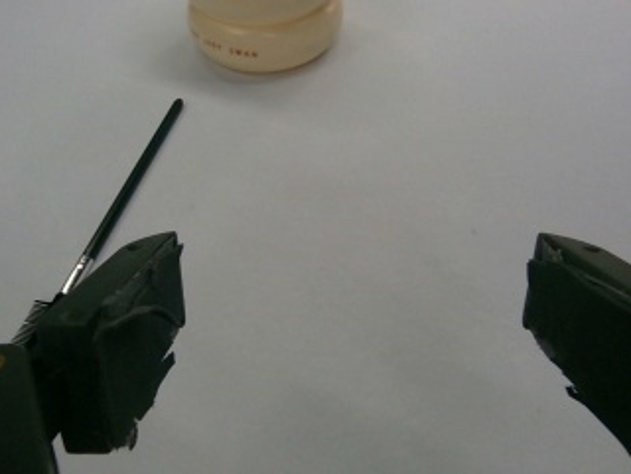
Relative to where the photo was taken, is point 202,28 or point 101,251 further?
point 202,28

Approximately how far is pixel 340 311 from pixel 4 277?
0.159 metres

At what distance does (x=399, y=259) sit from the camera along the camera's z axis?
20.0cm

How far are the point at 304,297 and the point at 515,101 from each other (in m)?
0.179

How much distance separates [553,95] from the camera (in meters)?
0.261

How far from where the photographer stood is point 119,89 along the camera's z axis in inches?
10.71

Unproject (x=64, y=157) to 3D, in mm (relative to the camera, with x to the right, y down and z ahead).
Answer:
(-143, -46, 242)

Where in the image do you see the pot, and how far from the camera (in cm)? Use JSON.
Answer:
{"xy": [263, 38], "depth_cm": 25.0}

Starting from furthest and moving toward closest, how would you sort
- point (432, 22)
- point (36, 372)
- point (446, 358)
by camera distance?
point (432, 22), point (446, 358), point (36, 372)

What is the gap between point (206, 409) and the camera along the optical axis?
166 mm

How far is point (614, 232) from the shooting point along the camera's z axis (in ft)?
0.678

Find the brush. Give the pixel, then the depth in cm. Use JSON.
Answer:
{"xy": [127, 190], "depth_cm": 22.4}

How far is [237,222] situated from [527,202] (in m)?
0.147

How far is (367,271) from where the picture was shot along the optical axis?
0.647 feet

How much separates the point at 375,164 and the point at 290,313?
0.096 metres

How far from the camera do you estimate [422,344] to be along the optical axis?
178mm

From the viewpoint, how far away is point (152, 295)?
0.265 feet

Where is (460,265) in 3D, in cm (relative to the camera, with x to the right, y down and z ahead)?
(6.7, 1.3, 19.8)

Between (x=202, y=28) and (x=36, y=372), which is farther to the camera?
(x=202, y=28)
